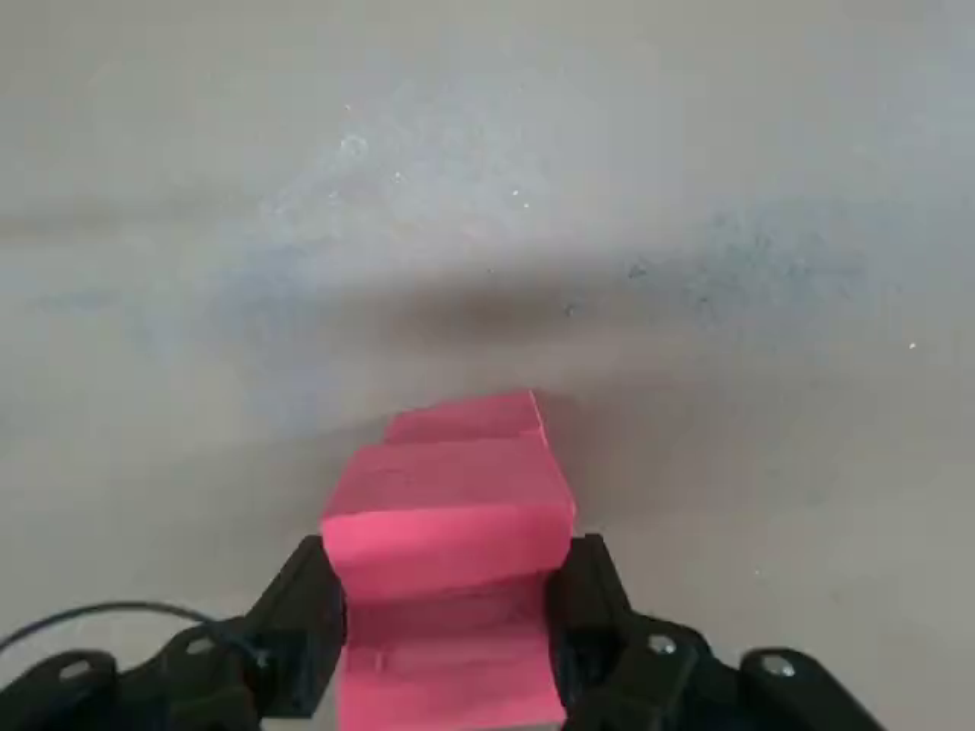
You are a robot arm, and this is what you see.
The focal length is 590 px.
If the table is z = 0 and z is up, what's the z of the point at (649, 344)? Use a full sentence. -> Measured up from the table, the point at (649, 344) is at 0.0 cm.
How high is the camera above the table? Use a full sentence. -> The lens's height over the table is 25.3 cm.
